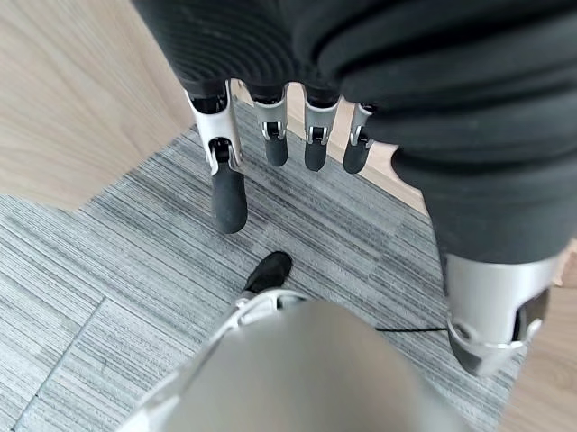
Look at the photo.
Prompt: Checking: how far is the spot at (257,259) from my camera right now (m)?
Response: 0.597 m.

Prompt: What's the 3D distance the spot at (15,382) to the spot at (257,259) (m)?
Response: 0.516 m.

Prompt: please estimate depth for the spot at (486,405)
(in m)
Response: 0.615 m.

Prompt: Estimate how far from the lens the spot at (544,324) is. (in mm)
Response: 585 mm.

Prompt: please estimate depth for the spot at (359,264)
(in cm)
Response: 61.5 cm.

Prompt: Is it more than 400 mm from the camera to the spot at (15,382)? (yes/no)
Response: Yes.

